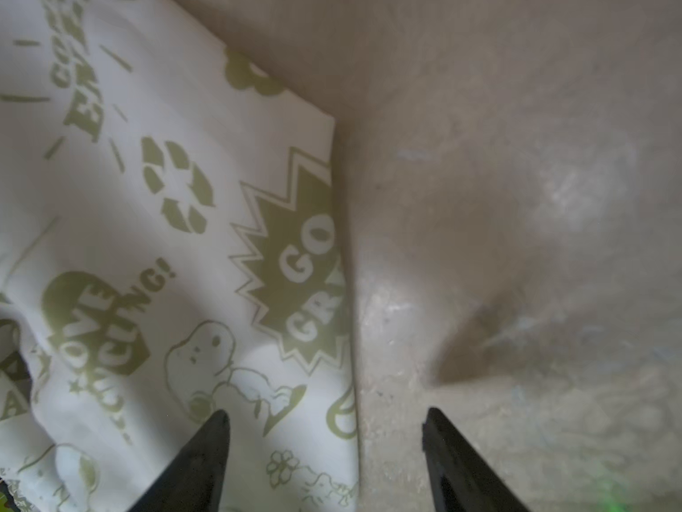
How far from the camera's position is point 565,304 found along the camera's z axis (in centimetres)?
8.1

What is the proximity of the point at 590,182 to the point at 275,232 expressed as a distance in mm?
73

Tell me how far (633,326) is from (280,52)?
0.108 metres

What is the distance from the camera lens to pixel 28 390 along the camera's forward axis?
132 mm

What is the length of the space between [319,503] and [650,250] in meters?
0.145

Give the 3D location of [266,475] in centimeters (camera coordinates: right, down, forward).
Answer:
(-3.0, 8.2, 11.9)

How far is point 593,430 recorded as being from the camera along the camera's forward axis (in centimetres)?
9.7

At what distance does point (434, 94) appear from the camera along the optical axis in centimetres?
6.8

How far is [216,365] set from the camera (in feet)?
0.342

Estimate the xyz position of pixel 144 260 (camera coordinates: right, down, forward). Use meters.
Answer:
(-0.062, 0.001, 0.091)

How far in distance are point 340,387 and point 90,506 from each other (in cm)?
11.5

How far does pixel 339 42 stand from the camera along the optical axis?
0.223 ft

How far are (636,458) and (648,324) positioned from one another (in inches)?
1.91

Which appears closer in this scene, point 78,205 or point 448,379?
point 78,205

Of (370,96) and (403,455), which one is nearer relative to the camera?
(370,96)

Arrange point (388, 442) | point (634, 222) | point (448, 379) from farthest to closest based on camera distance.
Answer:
point (388, 442) → point (448, 379) → point (634, 222)

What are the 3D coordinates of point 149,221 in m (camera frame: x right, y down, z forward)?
(-0.059, -0.010, 0.090)

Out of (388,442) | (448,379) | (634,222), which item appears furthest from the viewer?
(388,442)

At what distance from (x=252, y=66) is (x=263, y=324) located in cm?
6.8

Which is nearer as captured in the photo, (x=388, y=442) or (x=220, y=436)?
(x=220, y=436)

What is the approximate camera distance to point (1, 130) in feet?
0.249

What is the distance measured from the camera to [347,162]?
0.080 metres

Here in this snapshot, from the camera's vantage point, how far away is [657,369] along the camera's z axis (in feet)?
0.271
